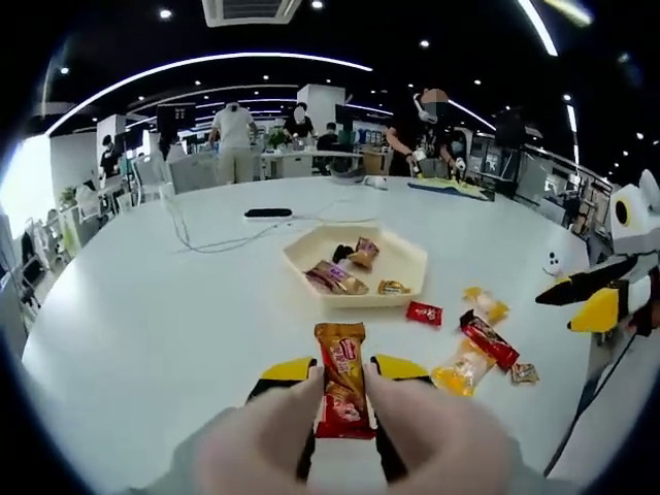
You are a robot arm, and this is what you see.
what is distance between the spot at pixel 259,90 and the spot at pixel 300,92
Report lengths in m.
about 1.17 m
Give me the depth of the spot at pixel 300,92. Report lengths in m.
about 4.75 m
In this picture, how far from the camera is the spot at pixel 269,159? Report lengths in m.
about 2.49 m
